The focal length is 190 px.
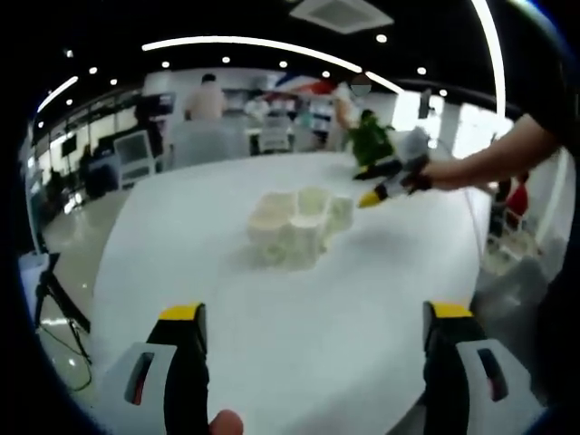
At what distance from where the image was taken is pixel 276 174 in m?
0.82

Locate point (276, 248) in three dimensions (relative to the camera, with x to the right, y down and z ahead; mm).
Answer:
(-59, 45, 333)

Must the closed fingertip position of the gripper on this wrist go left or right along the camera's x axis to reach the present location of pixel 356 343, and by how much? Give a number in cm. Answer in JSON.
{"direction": "right", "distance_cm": 6.6}

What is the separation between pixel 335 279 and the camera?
33.2 cm

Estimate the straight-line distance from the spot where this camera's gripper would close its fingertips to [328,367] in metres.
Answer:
0.15

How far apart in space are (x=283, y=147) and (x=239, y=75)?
2.95 m

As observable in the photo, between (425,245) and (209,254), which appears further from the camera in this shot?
(425,245)

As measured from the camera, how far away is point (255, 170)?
2.792 feet

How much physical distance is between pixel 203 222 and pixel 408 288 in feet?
1.62

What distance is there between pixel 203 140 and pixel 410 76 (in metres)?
5.04

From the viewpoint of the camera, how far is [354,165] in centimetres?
116.1

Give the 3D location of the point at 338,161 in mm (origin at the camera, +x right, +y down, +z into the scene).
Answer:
(177, -392, 1191)

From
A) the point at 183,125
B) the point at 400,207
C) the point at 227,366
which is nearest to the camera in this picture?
the point at 227,366

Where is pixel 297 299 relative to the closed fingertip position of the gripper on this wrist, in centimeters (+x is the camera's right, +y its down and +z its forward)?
(-1.8, 7.0, 16.3)

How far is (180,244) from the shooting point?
14.12 inches

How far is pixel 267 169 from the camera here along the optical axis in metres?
0.90

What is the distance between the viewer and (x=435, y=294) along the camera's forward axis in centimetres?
30.3

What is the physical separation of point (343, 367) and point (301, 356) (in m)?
0.06

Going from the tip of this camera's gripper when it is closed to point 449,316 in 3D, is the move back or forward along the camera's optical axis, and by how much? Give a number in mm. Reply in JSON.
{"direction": "back", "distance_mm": 48}

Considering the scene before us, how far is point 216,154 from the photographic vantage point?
95.8 centimetres

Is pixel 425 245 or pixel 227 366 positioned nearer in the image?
pixel 227 366

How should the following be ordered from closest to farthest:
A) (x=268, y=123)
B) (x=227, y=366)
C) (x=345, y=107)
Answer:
(x=227, y=366), (x=345, y=107), (x=268, y=123)

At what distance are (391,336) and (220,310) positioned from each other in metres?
0.26

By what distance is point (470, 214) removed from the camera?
71.2cm

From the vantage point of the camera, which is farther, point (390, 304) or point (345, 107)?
point (345, 107)

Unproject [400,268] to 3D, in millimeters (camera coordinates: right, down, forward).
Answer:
(187, 96, 367)

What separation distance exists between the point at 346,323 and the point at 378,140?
701 mm
